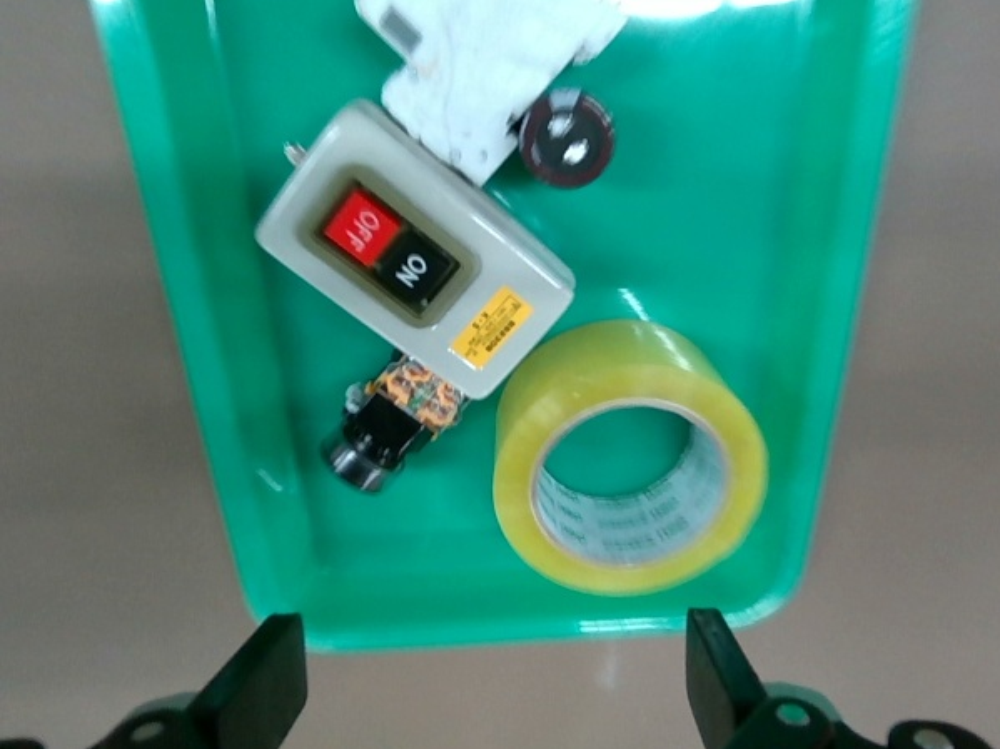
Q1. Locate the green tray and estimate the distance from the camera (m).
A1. <833, 306>, 0.258 m

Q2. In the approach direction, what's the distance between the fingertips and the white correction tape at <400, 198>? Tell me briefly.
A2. There isn't a white correction tape in this view.

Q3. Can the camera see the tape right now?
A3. Yep.

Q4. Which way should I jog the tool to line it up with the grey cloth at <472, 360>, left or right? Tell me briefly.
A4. I can't find the grey cloth in this picture.

